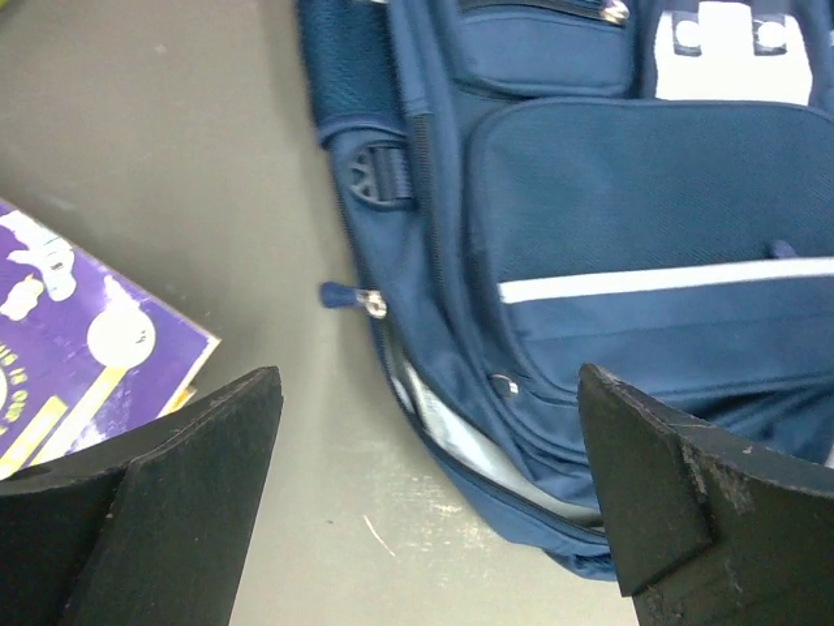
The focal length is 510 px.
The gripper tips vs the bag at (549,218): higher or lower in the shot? lower
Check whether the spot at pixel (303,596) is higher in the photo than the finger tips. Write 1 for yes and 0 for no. 0
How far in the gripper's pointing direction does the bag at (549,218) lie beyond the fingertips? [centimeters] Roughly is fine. 11
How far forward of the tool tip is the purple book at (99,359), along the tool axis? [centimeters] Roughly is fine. 3
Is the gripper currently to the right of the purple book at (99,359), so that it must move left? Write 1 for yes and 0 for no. 1
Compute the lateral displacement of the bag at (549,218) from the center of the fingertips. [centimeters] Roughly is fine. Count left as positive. -6
